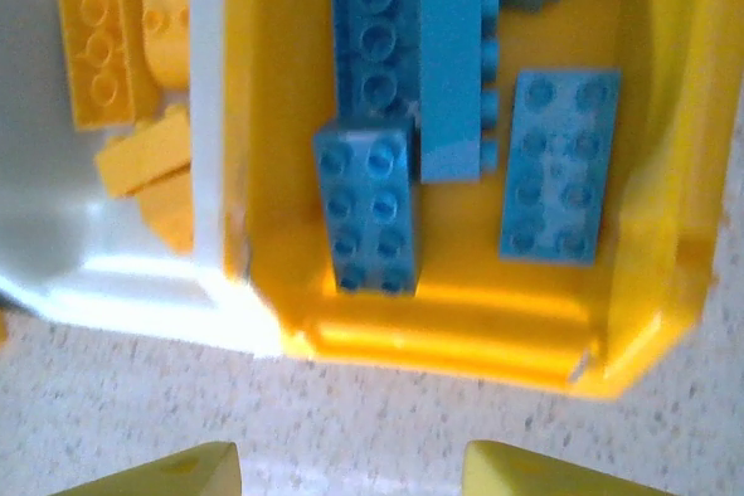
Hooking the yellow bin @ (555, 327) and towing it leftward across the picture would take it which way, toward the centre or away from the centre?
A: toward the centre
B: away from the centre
A
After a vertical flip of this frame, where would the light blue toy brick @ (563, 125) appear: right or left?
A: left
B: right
B
